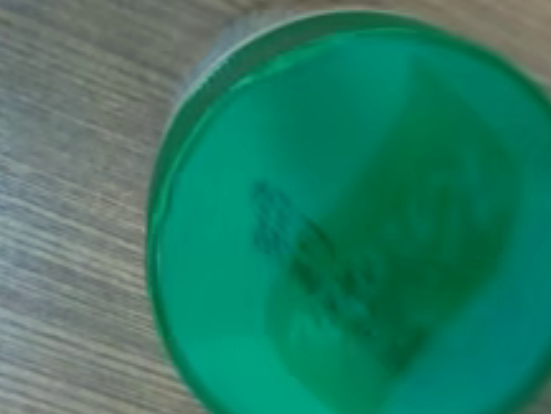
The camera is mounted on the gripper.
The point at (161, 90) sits 7.5 in from the camera.
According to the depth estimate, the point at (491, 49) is 7.6 in from the camera.
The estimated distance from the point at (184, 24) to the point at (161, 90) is 0.6 in.
